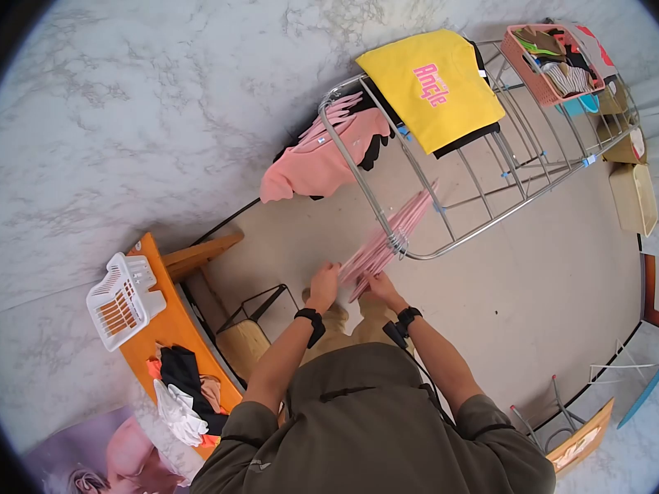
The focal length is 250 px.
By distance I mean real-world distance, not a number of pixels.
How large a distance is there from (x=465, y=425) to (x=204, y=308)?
1500 mm

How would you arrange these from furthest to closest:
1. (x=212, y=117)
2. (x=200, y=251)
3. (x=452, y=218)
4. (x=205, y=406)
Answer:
(x=452, y=218) > (x=200, y=251) > (x=205, y=406) > (x=212, y=117)

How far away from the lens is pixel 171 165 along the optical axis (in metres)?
0.586

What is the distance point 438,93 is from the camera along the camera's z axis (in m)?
0.449

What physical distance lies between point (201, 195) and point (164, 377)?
70.9 cm

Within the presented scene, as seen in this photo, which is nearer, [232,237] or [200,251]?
[200,251]

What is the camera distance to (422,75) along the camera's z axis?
1.470ft

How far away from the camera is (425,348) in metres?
0.430

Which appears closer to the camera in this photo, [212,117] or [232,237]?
[212,117]

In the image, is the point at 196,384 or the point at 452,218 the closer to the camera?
the point at 196,384

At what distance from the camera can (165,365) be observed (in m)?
0.711

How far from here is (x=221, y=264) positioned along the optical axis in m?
1.402

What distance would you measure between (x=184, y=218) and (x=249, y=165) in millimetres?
396

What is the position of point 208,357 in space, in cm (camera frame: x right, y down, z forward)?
(-41.1, 36.4, 72.3)

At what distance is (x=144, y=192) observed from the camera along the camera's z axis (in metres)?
0.596

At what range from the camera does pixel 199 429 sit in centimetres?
65.3

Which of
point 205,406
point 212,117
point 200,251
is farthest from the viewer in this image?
point 200,251

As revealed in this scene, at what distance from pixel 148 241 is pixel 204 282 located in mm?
610

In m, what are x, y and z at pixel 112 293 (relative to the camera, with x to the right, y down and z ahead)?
(-0.874, 0.172, 0.718)

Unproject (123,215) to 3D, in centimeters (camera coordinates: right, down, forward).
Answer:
(-65.5, -10.6, 59.9)

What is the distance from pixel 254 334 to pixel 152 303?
45.9 cm

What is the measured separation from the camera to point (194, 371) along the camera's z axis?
728mm

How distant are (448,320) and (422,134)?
4.238 ft
